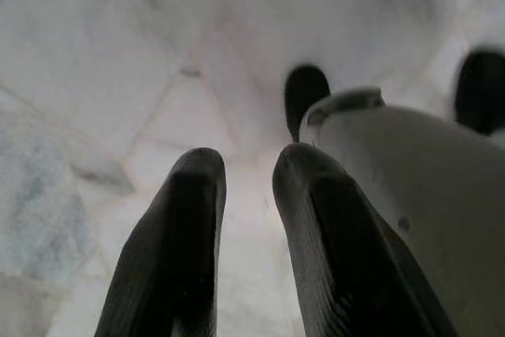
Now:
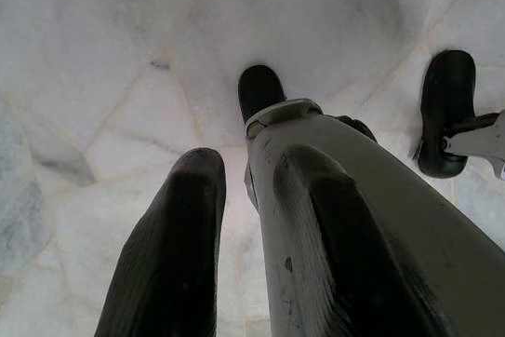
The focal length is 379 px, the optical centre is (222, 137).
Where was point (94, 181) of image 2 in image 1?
[133, 190]
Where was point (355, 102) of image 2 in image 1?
[391, 95]
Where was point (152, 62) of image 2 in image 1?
[182, 70]
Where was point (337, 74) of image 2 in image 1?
[369, 68]
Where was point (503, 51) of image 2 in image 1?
out of view
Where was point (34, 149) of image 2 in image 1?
[74, 163]
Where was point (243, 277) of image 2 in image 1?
[286, 277]
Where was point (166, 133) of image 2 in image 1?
[200, 139]
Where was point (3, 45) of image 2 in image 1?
[38, 65]
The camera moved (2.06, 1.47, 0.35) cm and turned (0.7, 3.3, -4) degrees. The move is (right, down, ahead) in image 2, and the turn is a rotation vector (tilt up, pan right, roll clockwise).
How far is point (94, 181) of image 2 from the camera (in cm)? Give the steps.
In image 1: (133, 190)
Lens distortion: small
Without the rotation = (133, 190) rotated by (-0.7, -3.3, 4) degrees = (106, 188)
Shift in x = 106 - 94 = 12 px
Pixels from centre = 106 - 222 = -116 px
Depth = (focal length · move right - pixels from centre · move ahead) / shift = (379 · 2.06 - (-116) · 0.35) / 12 = (780.74 - (-40.6)) / 12 = 821.34 / 12 = 68.4 cm
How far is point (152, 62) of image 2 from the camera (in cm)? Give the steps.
In image 1: (182, 70)
Lens distortion: small
Without the rotation = (182, 70) rotated by (-0.7, -3.3, 4) degrees = (165, 71)
Shift in x = 165 - 152 = 13 px
Pixels from centre = 165 - 222 = -57 px
Depth = (focal length · move right - pixels from centre · move ahead) / shift = (379 · 2.06 - (-57) · 0.35) / 13 = (780.74 - (-19.95)) / 13 = 800.69 / 13 = 61.6 cm
